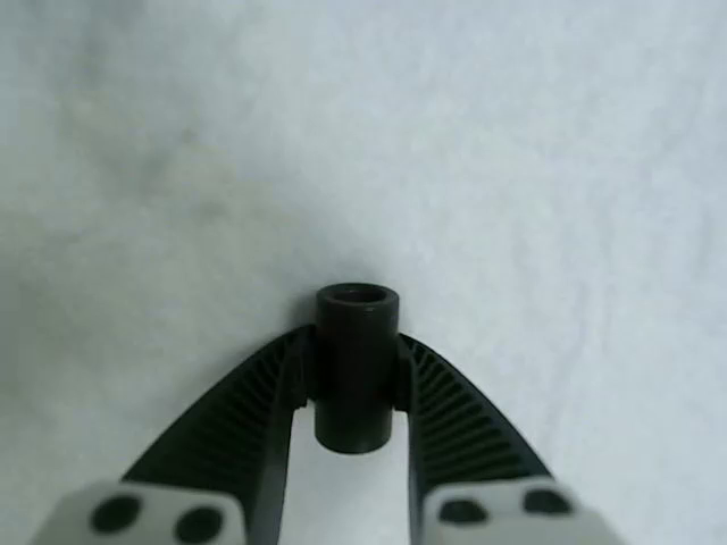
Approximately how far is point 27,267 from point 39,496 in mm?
59

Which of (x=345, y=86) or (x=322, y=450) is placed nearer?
(x=345, y=86)

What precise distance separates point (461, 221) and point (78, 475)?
0.380 ft

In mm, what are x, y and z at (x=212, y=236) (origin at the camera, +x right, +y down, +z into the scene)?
(-39, -9, 123)

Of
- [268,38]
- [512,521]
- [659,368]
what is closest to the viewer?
[512,521]

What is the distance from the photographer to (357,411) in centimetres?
12.0

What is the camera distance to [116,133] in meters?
0.11

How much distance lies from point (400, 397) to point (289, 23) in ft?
0.29

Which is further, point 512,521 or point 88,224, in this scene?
point 88,224

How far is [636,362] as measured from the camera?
0.452ft

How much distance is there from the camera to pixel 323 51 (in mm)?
115

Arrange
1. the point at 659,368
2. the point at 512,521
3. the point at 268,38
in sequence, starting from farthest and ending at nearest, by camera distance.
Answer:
the point at 659,368 → the point at 268,38 → the point at 512,521

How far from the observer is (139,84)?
11.3cm

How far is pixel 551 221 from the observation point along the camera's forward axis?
0.423 feet

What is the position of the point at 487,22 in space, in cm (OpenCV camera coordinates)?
(2.6, -5.7, 11.7)

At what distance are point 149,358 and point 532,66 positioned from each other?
115mm

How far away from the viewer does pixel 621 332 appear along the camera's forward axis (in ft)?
0.45

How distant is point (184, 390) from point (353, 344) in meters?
0.05

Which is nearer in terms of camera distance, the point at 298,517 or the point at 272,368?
the point at 272,368

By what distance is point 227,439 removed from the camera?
0.302 ft

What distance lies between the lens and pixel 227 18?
11.1cm

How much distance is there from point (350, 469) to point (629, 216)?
0.324 feet

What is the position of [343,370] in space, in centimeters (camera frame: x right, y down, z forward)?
(-0.7, 2.3, 11.8)
